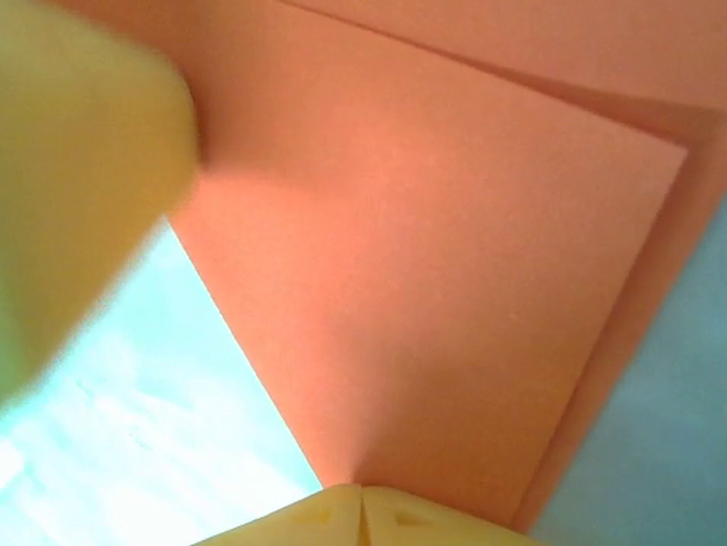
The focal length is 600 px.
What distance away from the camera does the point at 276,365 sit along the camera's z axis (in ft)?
0.291

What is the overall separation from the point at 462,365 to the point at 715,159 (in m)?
0.034

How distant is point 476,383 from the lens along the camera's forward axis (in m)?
0.071

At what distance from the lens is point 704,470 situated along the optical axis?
0.062m

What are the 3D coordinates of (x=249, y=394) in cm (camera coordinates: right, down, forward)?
(-1.8, 1.9, 9.5)

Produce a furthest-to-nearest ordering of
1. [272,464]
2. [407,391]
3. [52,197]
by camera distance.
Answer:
[272,464] → [407,391] → [52,197]

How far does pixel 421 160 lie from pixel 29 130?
1.46 inches

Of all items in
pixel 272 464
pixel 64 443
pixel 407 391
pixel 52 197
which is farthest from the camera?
pixel 64 443

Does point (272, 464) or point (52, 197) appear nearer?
point (52, 197)

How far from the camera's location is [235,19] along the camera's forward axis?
0.225 feet

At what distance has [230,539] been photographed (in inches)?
2.82

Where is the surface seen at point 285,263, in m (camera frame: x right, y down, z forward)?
(-0.010, -0.001, 0.080)

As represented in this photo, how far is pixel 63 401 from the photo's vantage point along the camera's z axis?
128 millimetres

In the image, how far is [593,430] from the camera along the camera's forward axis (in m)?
0.066

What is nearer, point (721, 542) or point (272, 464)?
point (721, 542)

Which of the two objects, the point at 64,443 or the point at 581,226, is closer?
the point at 581,226

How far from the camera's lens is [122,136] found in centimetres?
6.3

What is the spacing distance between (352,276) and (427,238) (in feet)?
0.039

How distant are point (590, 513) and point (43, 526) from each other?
0.154 meters

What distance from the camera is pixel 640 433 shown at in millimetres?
64

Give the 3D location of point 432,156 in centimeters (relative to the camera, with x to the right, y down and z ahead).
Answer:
(0.7, -1.2, 6.3)

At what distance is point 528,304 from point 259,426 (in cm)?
5.2
